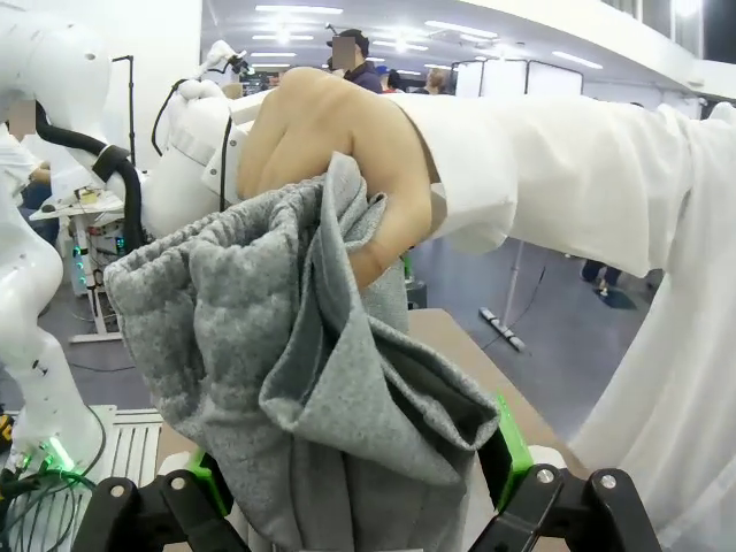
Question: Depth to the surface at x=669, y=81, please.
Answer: 4.04 m.

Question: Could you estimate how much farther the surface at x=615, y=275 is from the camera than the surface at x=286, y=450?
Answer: 2.95 m.

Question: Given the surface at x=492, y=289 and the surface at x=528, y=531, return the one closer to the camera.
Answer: The surface at x=528, y=531.

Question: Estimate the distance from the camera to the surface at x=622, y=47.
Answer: 3.72 m.

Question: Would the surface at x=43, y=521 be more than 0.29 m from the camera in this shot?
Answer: Yep.

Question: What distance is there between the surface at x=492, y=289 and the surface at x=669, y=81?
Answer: 4.31 m.

